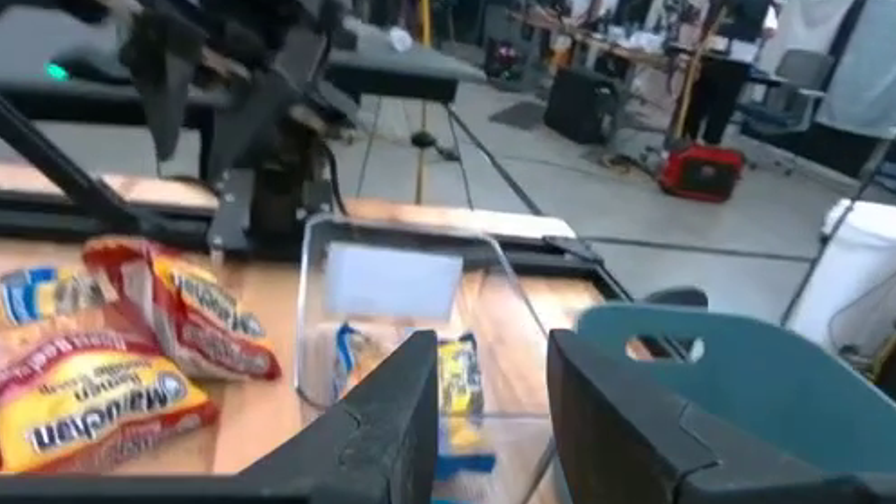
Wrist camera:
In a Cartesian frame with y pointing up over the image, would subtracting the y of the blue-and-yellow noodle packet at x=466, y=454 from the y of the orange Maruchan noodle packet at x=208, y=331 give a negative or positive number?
positive
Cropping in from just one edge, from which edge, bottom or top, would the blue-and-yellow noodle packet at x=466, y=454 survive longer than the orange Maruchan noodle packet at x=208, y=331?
top
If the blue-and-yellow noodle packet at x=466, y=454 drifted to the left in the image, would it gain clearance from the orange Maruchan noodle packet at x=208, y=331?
no
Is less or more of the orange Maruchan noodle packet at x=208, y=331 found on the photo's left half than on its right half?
more
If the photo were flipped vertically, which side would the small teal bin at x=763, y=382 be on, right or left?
right
